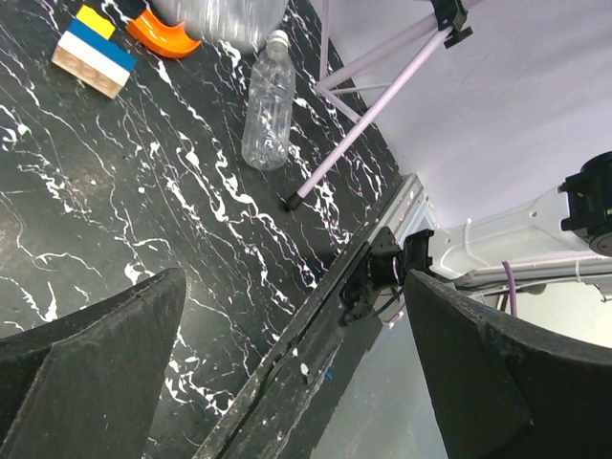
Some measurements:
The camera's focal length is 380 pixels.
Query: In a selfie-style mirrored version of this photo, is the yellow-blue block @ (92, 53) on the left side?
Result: no
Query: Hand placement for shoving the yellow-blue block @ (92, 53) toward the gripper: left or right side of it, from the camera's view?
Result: left
